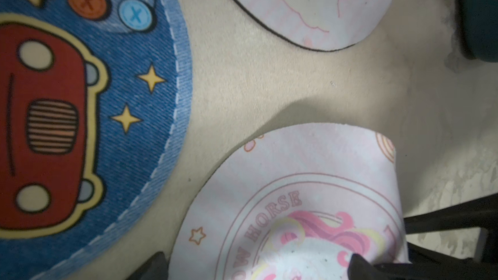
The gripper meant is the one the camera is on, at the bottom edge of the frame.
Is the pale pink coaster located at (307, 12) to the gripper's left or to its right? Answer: Right
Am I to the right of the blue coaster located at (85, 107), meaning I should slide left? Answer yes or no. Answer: Yes
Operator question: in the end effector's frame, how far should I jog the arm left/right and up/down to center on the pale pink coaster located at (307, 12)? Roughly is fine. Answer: Right by 3 centimeters, then up by 11 centimeters
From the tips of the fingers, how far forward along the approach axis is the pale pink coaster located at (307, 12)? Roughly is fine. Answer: 8 centimeters
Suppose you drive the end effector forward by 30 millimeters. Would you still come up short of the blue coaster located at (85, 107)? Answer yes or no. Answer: No
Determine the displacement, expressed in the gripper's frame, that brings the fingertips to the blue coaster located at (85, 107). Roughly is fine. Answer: Left by 7 centimeters, then up by 7 centimeters, then forward by 2 centimeters
